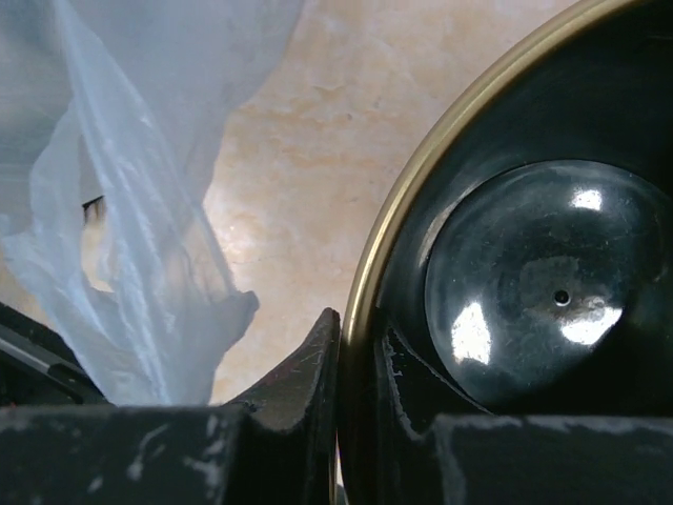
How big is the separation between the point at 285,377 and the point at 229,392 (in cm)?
34.9

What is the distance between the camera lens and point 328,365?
10.1cm

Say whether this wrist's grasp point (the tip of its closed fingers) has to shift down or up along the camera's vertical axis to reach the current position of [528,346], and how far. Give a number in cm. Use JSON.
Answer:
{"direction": "down", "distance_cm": 2.3}

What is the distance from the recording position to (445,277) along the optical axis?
0.22 m

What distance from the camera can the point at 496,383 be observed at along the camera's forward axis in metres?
0.21

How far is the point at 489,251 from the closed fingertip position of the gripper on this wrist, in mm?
94

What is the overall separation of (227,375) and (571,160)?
1.090 feet

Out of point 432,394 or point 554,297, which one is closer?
point 432,394

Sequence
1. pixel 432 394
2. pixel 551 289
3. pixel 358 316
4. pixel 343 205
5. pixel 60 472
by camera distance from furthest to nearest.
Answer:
1. pixel 343 205
2. pixel 551 289
3. pixel 358 316
4. pixel 432 394
5. pixel 60 472

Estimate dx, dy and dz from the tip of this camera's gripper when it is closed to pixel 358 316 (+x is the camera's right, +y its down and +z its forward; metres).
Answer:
(-0.002, -0.006, -0.035)

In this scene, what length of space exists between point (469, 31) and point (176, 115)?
0.25 metres

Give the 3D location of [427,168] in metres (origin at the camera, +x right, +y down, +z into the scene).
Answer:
(0.022, -0.020, 0.110)

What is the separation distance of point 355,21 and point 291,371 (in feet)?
1.17

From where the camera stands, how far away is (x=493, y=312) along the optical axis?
8.41 inches

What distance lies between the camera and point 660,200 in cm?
19.6

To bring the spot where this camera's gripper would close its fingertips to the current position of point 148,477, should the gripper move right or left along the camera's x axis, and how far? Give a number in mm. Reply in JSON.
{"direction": "left", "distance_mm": 20}

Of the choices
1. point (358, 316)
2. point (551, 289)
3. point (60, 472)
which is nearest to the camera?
point (60, 472)

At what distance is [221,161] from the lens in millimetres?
410

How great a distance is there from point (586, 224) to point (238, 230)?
287 mm

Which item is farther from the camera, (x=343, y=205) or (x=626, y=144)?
(x=343, y=205)

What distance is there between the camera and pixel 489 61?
1.153 feet

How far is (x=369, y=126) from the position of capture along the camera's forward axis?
0.38 metres

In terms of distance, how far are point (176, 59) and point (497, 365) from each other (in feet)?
1.17

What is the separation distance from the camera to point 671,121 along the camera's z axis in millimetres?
167

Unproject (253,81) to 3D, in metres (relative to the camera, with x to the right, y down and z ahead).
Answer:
(-0.071, -0.148, 0.401)

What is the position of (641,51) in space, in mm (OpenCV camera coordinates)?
(98, -64, 137)

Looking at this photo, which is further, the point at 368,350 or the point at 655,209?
the point at 655,209
